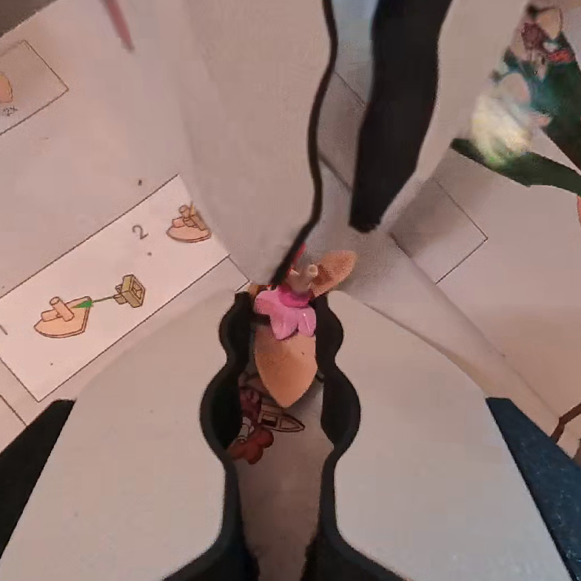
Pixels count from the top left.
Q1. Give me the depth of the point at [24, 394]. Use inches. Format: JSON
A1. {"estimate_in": 5.1}

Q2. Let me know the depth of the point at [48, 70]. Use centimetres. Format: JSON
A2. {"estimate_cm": 15.9}

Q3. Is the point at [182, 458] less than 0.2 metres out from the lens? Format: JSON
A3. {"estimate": true}

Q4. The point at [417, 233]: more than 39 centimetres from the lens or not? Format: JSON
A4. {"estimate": false}

